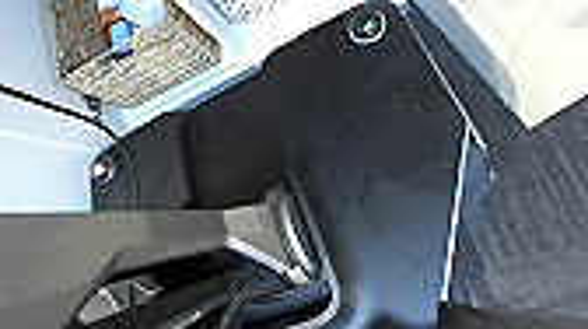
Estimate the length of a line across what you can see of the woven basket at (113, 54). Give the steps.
Real span ≈ 37.1 cm
Edges: (57, 54), (218, 54)
Apparent span = 218 − 57 = 161 px
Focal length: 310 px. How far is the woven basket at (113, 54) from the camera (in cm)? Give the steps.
Depth = focal length × real span ÷ apparent span = 310 × 37.1 ÷ 161 = 71.4 cm
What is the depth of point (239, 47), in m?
0.765
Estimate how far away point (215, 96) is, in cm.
60.7
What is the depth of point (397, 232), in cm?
38.2
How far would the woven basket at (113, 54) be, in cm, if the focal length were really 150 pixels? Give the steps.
Depth = focal length × real span ÷ apparent span = 150 × 37.1 ÷ 161 = 34.6 cm
